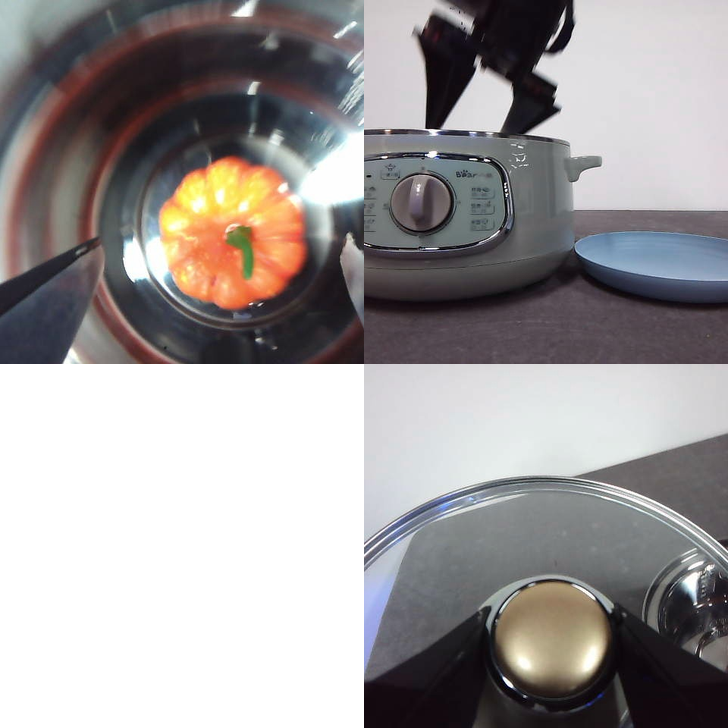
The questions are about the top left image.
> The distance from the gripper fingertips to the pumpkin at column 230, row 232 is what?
around 0.027m
